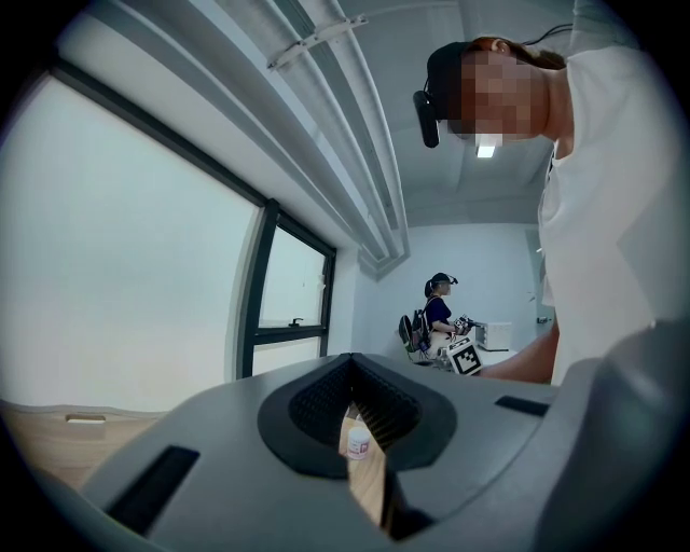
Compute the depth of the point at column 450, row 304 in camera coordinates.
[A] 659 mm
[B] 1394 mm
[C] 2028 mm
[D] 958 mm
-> [C] 2028 mm
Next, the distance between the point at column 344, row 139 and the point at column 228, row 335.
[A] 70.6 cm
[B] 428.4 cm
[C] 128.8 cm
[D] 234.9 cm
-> [C] 128.8 cm
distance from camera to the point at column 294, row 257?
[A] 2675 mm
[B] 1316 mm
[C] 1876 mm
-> [B] 1316 mm
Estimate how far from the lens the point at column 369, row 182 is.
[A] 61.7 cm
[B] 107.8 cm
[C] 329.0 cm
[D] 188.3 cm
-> [B] 107.8 cm
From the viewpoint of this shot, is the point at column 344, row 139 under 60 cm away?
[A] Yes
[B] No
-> [B] No
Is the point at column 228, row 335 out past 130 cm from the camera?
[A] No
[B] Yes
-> [A] No
